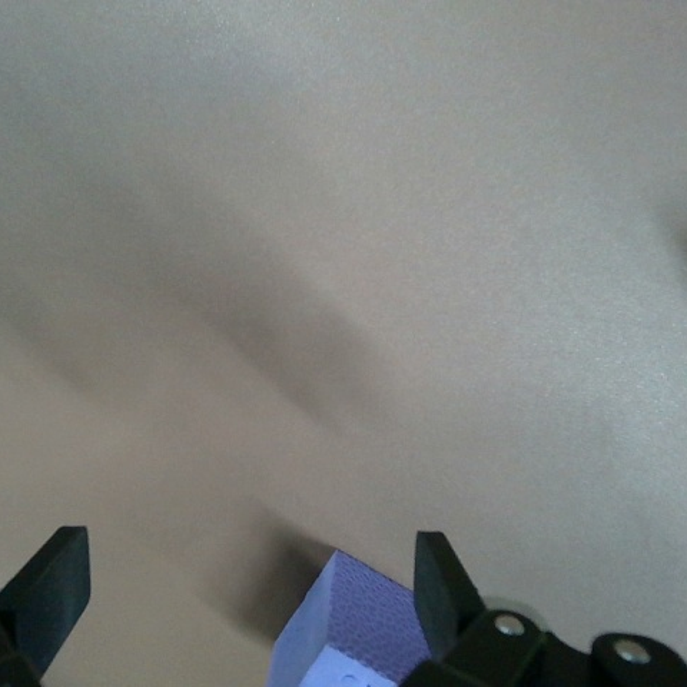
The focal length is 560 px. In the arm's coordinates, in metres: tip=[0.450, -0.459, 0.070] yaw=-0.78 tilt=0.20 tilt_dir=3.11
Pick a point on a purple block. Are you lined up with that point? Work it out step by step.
Purple block: pixel (355, 636)
Spot straight below the gripper: (291, 452)
Gap right in the picture ≈ 0.030 m
Gap up in the picture ≈ -0.052 m
Picture right, in the arm's axes = (cos(yaw), sin(yaw)) = (cos(-0.78), sin(-0.78)) = (0.711, -0.703)
Picture up, in the arm's axes = (-sin(yaw), cos(yaw)) = (0.703, 0.711)
Move = gap right × picture right + gap up × picture up = 0.030 × (0.711, -0.703) + (-0.052) × (0.703, 0.711) = (-0.015, -0.058) m
New position = tip + move = (0.450, -0.459) + (-0.015, -0.058) = (0.435, -0.517) m
Distance to move = √((-0.015)² + (-0.058)²) = 0.060 m
Lined up (within 0.02 m)? 0.060 ≥ 0.02, so no
